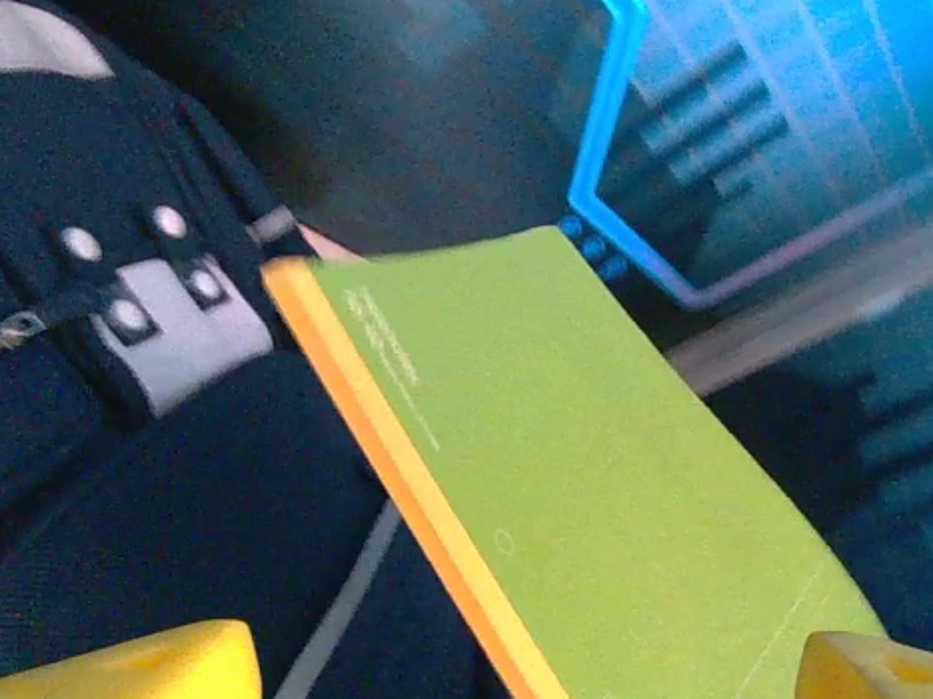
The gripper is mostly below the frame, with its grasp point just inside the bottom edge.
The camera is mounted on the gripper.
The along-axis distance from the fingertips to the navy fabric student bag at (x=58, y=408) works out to 16 centimetres.
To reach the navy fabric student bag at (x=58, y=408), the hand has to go left.
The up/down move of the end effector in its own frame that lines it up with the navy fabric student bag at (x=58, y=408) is 6 centimetres down.
